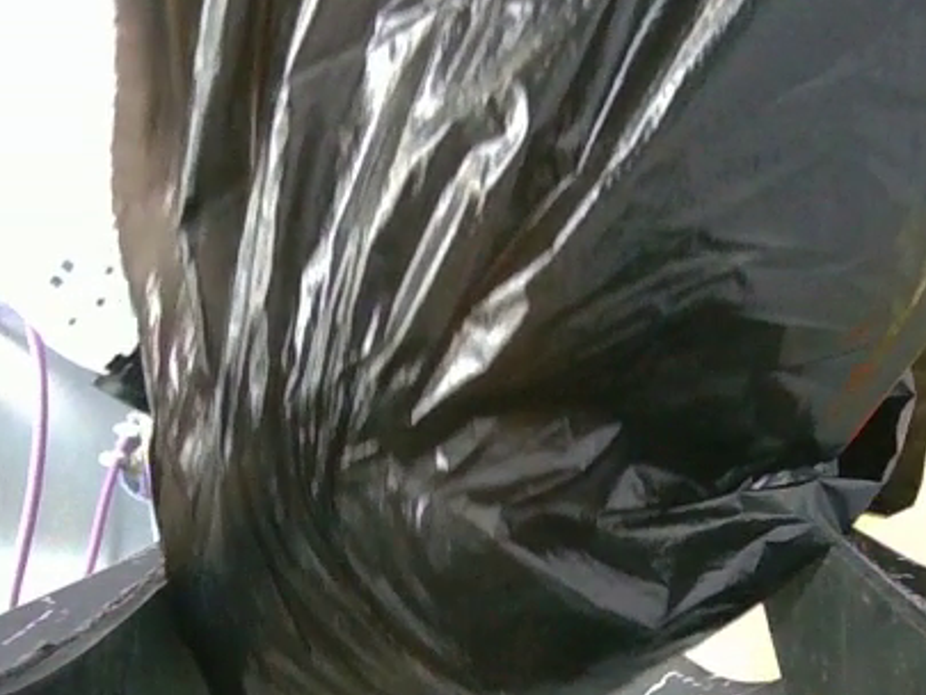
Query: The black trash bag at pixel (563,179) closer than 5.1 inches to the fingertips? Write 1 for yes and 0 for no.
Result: 1
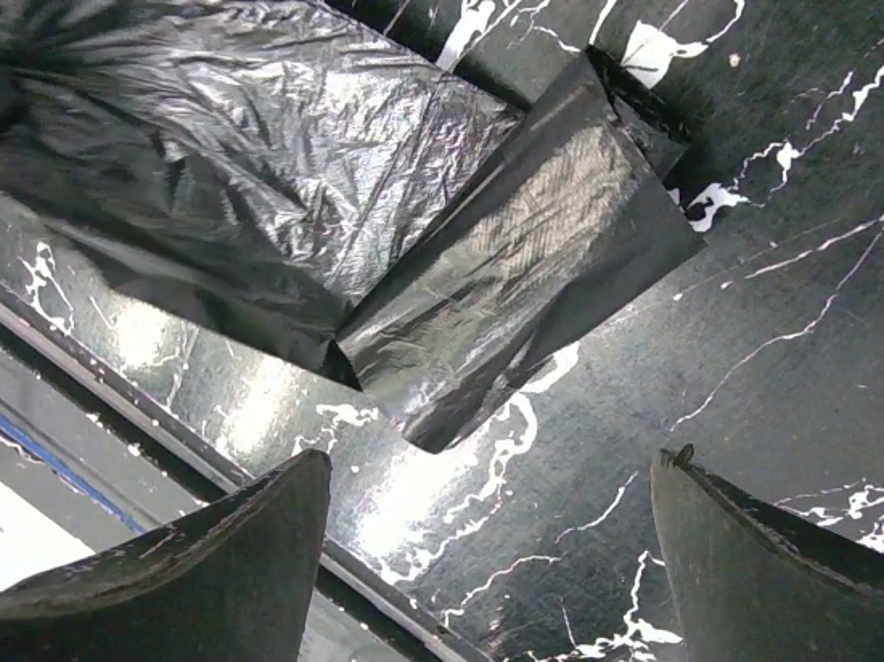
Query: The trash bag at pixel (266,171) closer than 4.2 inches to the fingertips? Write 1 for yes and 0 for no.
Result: 0
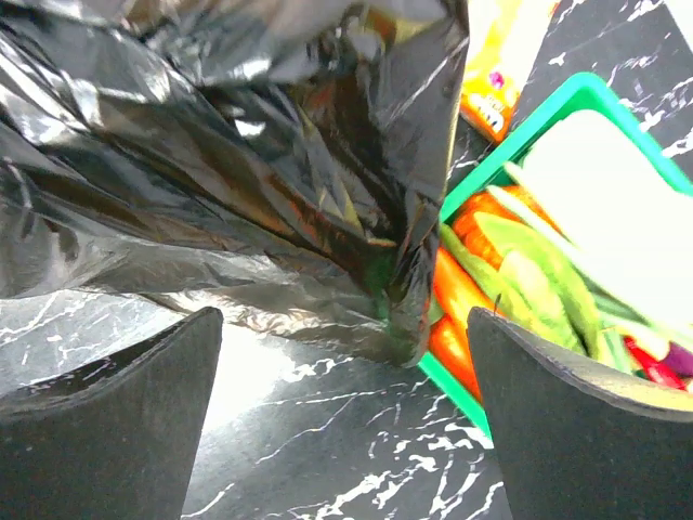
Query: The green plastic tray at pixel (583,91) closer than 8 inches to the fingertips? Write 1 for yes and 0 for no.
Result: 0
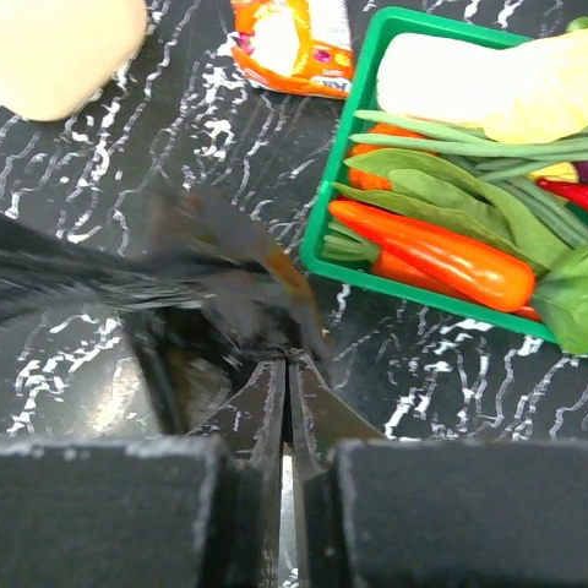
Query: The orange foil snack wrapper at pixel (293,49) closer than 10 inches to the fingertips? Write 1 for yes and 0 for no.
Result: 0
